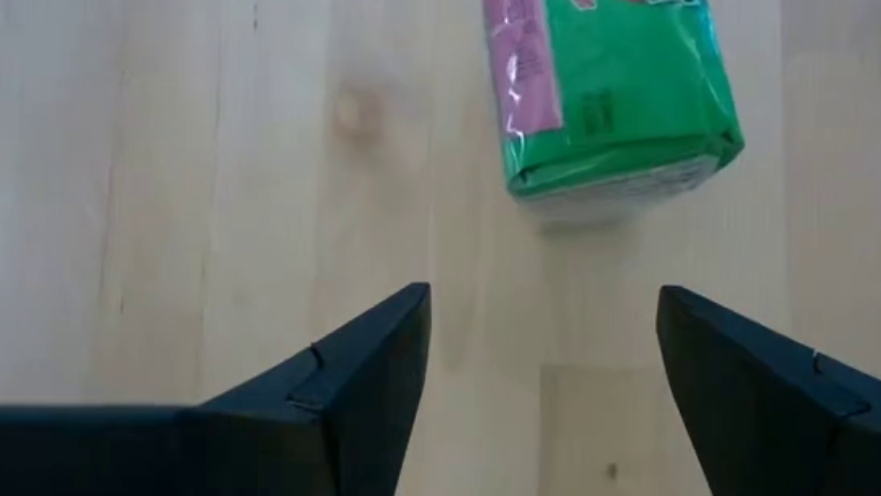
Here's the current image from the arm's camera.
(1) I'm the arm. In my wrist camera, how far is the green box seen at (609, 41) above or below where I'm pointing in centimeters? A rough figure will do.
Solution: up: 5
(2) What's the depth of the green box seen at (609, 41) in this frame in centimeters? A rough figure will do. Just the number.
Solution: 9
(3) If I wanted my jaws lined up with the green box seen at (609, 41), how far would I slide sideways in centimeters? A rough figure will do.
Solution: right: 1
